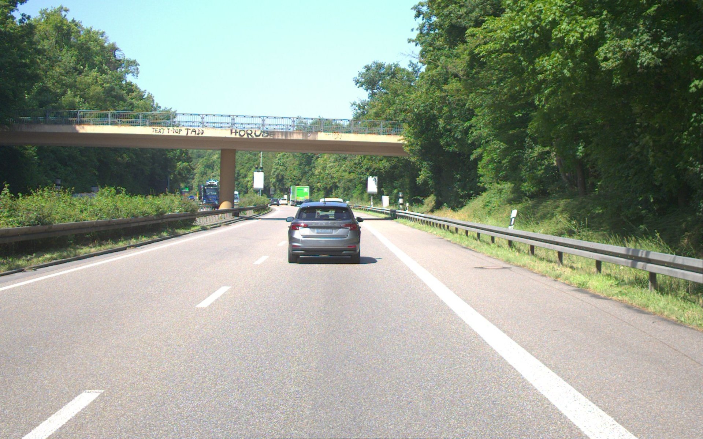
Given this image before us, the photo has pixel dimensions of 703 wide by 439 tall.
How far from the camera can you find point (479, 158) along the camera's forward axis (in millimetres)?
78943

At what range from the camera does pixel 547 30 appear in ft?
90.4

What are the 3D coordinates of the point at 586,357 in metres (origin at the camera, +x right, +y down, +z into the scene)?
(2.35, 1.40, 12.40)

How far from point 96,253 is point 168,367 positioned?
21.4 metres

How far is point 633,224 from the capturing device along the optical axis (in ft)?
117

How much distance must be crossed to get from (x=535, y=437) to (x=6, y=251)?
21062mm

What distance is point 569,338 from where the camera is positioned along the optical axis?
14125mm

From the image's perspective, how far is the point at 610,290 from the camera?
66.4 feet

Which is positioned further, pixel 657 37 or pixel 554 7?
pixel 554 7

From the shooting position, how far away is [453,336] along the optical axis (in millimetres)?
14363

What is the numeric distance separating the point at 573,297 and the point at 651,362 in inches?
307

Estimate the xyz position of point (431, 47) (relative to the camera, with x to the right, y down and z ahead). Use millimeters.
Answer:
(5030, -10179, 76397)

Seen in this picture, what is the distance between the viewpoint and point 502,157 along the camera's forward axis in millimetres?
68181

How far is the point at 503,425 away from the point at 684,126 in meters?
21.4

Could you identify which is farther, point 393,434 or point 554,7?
point 554,7

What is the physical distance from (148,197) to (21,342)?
1465 inches

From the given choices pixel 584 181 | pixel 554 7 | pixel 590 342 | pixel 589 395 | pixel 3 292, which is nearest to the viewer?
pixel 589 395

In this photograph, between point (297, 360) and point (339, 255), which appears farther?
point (339, 255)

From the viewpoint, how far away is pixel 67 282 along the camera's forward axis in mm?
22271

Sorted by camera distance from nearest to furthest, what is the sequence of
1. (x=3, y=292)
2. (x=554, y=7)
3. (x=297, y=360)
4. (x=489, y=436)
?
(x=489, y=436) < (x=297, y=360) < (x=3, y=292) < (x=554, y=7)

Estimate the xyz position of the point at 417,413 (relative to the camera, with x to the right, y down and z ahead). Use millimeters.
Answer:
(498, 1430, 9098)

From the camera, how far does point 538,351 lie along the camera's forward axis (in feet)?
41.9

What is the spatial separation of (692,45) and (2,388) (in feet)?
52.8
